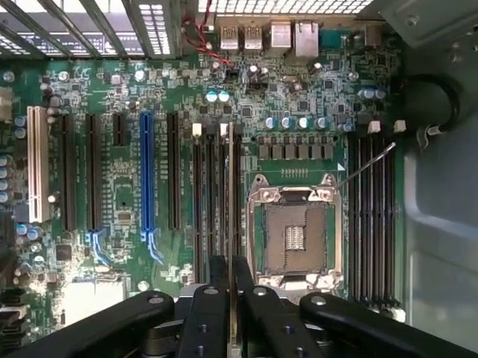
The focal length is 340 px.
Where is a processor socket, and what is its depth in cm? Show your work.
Location: (294, 232)
Endpoints: (247, 233), (341, 232)
Apparent size = sqrt((341 - 247)^2 + (233 - 232)^2) = 94 px
True size ≈ 7.7 cm
Distance = focal length * true size / apparent size = 340 * 7.7 / 94 = 27.9 cm
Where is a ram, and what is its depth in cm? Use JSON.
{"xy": [230, 202], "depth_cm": 26.7}
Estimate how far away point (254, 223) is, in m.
0.269
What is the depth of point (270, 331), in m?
0.083
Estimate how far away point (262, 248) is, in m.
0.270
